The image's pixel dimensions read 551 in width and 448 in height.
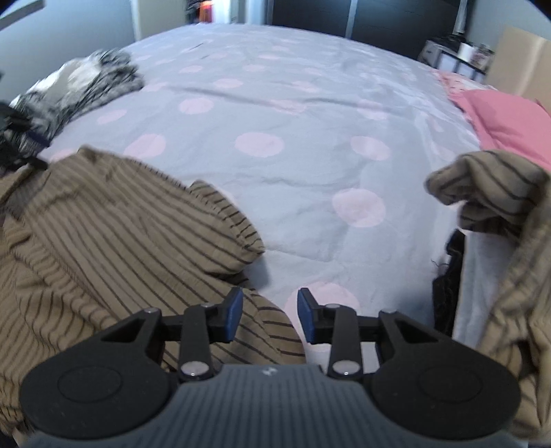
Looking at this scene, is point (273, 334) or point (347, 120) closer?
point (273, 334)

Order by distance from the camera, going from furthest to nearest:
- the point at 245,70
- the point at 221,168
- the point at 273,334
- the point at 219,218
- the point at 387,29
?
the point at 387,29, the point at 245,70, the point at 221,168, the point at 219,218, the point at 273,334

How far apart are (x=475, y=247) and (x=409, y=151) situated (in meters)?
0.317

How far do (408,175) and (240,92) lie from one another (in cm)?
37.4

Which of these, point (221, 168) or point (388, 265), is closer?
point (388, 265)

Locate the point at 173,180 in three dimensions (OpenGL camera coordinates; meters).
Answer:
(-0.125, 0.066, -0.303)

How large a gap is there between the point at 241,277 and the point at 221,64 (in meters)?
0.661

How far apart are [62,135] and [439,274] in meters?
0.710

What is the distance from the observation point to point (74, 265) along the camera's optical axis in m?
0.184

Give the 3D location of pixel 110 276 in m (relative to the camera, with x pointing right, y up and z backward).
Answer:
(-0.140, -0.037, -0.187)

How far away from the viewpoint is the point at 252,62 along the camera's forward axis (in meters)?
0.639

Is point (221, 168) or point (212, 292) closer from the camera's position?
point (212, 292)

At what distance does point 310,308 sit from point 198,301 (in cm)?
11.9

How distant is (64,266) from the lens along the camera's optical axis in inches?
7.40

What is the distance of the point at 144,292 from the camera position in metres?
0.190

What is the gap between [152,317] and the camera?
78mm

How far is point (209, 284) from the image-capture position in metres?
0.201

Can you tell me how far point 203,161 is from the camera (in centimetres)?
34.4

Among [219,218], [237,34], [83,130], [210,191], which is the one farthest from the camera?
[237,34]

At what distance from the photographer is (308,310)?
0.102 m

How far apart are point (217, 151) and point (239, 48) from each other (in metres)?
0.665

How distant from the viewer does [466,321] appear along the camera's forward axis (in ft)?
0.470

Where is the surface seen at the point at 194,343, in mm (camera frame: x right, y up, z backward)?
(-22, -31, -66)
